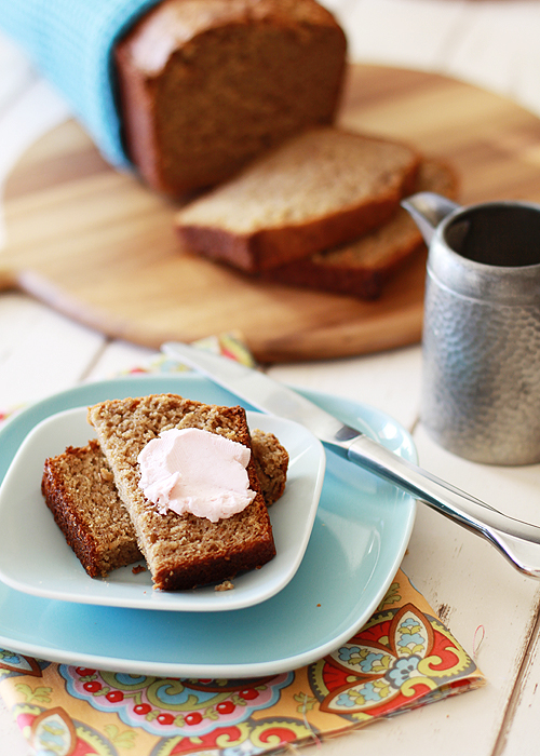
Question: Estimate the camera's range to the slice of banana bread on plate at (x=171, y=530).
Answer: 0.444 m

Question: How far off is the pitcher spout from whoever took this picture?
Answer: 0.536 m

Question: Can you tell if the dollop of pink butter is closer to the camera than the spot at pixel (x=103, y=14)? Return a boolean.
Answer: True

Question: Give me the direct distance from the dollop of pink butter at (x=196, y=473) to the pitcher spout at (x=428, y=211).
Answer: 0.171 m

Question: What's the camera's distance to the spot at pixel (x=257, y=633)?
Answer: 0.431 m

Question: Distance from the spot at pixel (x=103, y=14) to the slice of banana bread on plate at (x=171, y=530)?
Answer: 0.433 m

